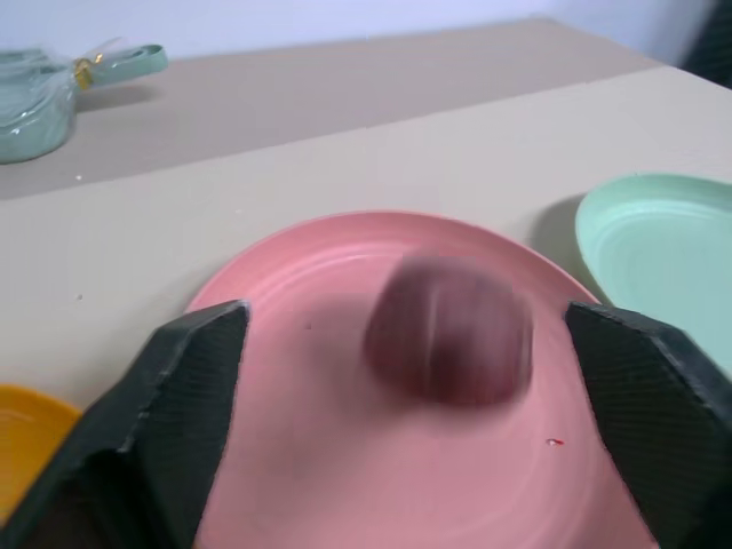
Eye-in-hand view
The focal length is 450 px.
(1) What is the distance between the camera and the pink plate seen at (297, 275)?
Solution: ~23 centimeters
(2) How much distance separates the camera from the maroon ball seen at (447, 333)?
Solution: ~16 centimeters
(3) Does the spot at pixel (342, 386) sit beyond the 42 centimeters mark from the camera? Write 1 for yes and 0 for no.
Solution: 0
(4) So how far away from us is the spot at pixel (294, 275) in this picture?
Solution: ~23 centimeters
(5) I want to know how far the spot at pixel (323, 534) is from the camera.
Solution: ~15 centimeters
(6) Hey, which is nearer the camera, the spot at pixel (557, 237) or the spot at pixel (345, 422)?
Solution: The spot at pixel (345, 422)
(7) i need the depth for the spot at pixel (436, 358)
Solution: ~16 centimeters
